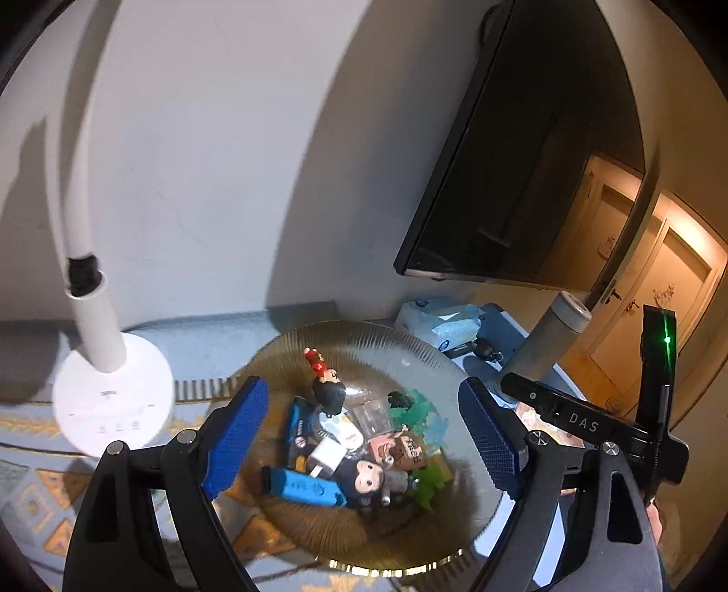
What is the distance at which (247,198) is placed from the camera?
25.3 cm

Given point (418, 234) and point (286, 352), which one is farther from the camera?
point (286, 352)

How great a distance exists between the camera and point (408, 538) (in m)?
0.196

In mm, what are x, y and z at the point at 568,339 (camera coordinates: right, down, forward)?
(313, 54, 333)

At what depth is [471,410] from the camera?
10.0 centimetres

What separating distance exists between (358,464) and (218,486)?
0.190 m

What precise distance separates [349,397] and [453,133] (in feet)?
0.927

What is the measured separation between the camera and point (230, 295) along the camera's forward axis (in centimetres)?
31.7

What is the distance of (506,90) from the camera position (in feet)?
0.573

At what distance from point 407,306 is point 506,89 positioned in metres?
0.347

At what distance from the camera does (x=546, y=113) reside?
0.206 metres

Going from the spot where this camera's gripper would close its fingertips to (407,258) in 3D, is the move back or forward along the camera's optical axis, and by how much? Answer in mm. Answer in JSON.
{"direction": "forward", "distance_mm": 132}

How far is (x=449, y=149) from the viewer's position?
209 mm

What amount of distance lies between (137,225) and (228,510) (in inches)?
11.10

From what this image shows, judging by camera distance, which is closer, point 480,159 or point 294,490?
point 294,490

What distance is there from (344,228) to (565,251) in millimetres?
434

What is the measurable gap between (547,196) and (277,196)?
1.126ft

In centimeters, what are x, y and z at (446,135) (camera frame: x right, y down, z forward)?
(10.8, -21.3, 29.7)

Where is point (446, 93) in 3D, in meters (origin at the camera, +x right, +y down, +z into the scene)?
(0.103, -0.253, 0.255)

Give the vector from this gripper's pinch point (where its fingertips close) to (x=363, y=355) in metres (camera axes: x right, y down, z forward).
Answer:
(0.003, 0.028, 0.207)

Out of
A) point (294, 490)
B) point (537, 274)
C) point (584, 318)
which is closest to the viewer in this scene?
point (294, 490)

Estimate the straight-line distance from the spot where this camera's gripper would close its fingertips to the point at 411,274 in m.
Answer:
0.168

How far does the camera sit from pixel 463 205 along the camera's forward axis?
0.246 m

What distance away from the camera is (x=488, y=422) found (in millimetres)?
84

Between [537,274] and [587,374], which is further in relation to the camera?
[587,374]

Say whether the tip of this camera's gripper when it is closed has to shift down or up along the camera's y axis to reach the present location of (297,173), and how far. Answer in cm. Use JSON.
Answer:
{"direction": "up", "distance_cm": 16.8}

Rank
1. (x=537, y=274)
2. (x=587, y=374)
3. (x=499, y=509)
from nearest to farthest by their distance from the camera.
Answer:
(x=499, y=509)
(x=537, y=274)
(x=587, y=374)
